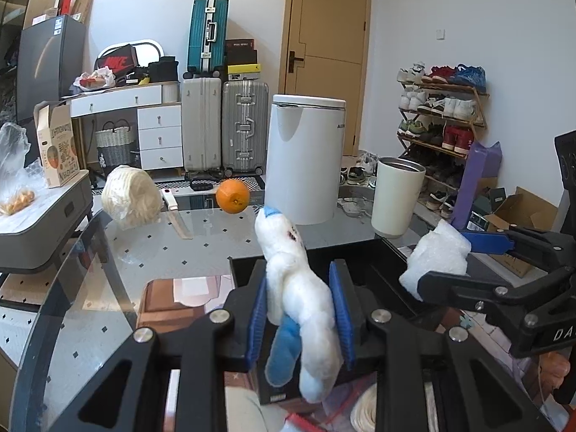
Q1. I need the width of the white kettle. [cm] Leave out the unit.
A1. 13.4

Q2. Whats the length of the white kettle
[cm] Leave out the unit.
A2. 22.5

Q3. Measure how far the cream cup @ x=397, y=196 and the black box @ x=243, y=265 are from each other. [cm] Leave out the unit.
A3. 27.6

